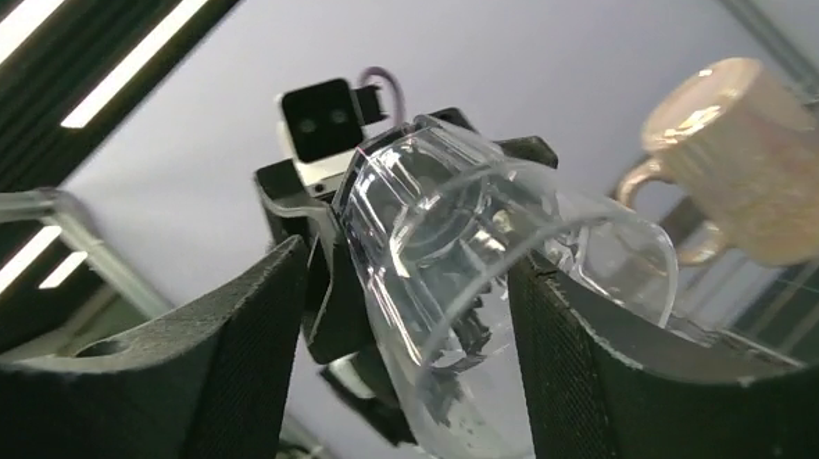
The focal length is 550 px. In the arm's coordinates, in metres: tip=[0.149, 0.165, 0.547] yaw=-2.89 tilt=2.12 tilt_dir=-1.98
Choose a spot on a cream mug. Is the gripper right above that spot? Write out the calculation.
Cream mug: at (730, 136)
Spot straight below the gripper: (406, 246)
Offset right in the picture: about 0.161 m
Offset up in the picture: about 0.169 m
Picture right, in the arm's axes = (cos(yaw), sin(yaw)) = (cos(-2.89), sin(-2.89)) = (-0.969, -0.249)
Picture up, in the arm's axes = (-sin(yaw), cos(yaw)) = (0.249, -0.969)
Move = offset right * picture right + offset up * picture up = 0.161 * (-0.969, -0.249) + 0.169 * (0.249, -0.969) = (-0.114, -0.204) m
Target = tip + move = (0.149, 0.165) + (-0.114, -0.204) = (0.035, -0.039) m
Distance to move = sqrt((-0.114)^2 + (-0.204)^2) = 0.234 m
Lined up (within 0.02 m)? 0.234 >= 0.02, so no
